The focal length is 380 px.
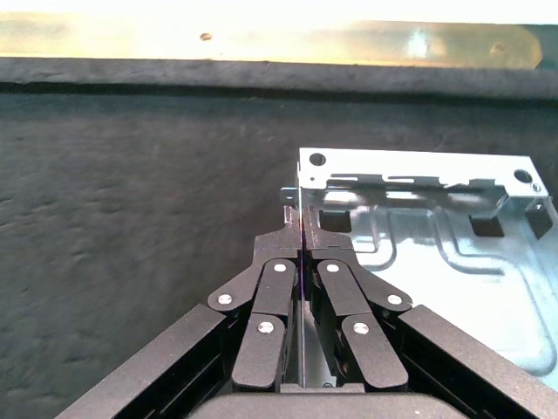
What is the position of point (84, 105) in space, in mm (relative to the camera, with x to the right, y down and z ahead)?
(-121, -65, 234)

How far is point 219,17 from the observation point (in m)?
0.261

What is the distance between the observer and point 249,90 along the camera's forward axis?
0.781ft

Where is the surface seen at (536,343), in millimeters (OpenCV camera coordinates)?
(106, 55, 155)

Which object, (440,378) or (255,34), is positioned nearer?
(440,378)

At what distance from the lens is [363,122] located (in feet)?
0.780

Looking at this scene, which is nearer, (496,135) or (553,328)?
(553,328)

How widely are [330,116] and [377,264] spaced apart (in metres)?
0.106

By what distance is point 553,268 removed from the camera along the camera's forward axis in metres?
0.166

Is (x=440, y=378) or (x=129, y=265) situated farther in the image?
(x=129, y=265)

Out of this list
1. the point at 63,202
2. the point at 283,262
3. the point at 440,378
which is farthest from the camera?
the point at 63,202

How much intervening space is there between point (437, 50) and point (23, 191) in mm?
272

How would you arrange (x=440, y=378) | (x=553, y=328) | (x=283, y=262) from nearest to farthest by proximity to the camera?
(x=440, y=378)
(x=283, y=262)
(x=553, y=328)

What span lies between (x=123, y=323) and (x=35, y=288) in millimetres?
49

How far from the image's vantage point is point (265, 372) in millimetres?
74

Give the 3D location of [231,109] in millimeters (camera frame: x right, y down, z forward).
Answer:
(-30, -62, 236)

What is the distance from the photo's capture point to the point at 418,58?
0.838ft

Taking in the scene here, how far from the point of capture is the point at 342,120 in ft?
0.778

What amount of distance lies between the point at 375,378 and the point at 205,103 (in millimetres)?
203

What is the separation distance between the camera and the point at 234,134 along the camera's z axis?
0.228m

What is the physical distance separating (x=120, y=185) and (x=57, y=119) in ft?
0.215

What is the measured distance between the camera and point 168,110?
0.769ft

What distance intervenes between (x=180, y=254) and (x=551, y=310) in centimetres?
17.1
